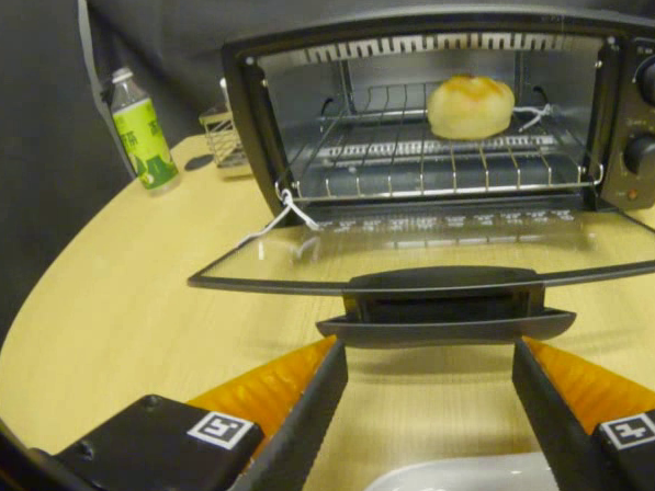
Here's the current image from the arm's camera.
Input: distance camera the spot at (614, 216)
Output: 23.7 cm
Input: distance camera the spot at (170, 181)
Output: 48.4 cm
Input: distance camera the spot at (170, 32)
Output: 56.0 cm
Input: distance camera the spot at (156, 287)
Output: 32.9 cm
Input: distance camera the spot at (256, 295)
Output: 29.0 cm
